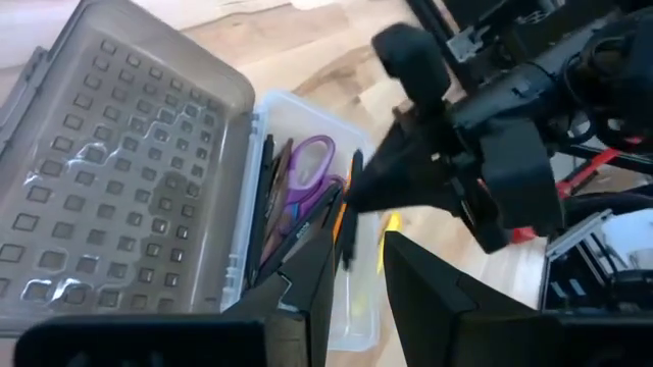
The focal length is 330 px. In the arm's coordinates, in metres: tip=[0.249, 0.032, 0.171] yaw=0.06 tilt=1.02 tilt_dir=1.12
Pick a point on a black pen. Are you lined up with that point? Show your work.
Black pen: at (257, 234)
Where the gripper would land if it went straight down: (189, 306)
Offset right in the image ≈ 0.036 m
Offset up in the image ≈ 0.056 m
Image right, in the arm's axes = (cos(yaw), sin(yaw)) = (cos(0.06), sin(0.06)) = (0.998, 0.060)
Image up, in the arm's axes = (-sin(yaw), cos(yaw)) = (-0.060, 0.998)
Move = offset right × image right + offset up × image up = 0.036 × (0.998, 0.060) + 0.056 × (-0.060, 0.998) = (0.033, 0.058) m
New position = tip + move = (0.249, 0.032) + (0.033, 0.058) = (0.282, 0.090) m
Distance to move = √(0.033² + 0.058²) = 0.067 m
Lined up (within 0.02 m)? 0.067 ≥ 0.02, so no
